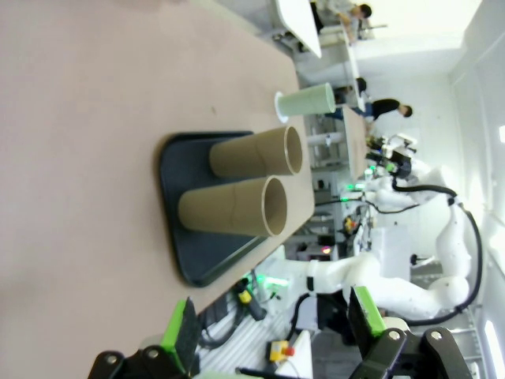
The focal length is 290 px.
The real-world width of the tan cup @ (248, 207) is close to 71 millimeters.
